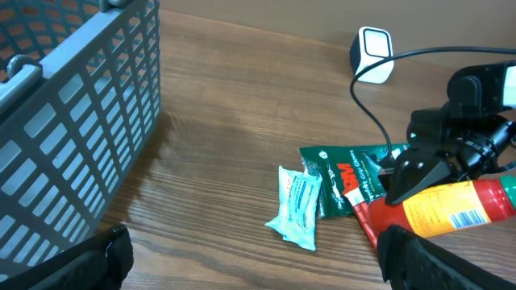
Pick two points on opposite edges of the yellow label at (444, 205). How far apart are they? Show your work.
Physical span ≈ 5.0 cm
Edges: (440, 185), (451, 231)
Apparent span = sqrt((451 - 440)^2 + (231 - 185)^2) = 47 px
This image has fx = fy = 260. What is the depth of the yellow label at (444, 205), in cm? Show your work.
Depth = focal length * physical span / apparent span = 260 * 5.0 / 47 = 27.7 cm
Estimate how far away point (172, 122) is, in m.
0.49
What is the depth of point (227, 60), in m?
0.63
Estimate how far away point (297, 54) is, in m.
0.70
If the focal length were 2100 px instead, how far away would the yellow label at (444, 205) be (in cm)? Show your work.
Depth = focal length * physical span / apparent span = 2100 * 5.0 / 47 = 223.4 cm
